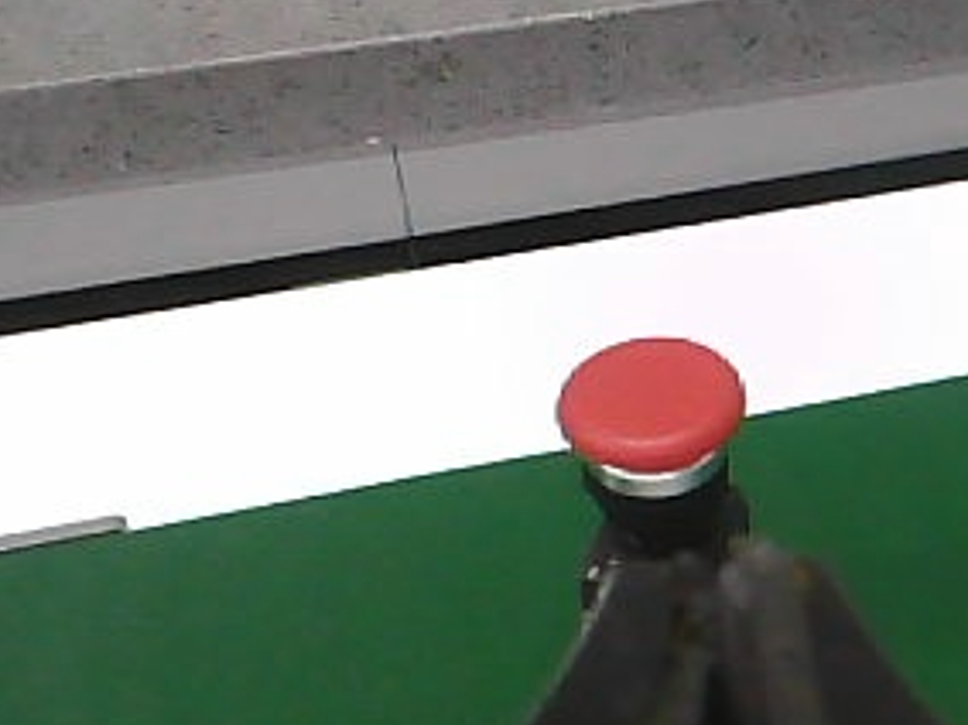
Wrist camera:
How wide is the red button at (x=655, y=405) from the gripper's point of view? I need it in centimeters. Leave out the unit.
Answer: 3.6
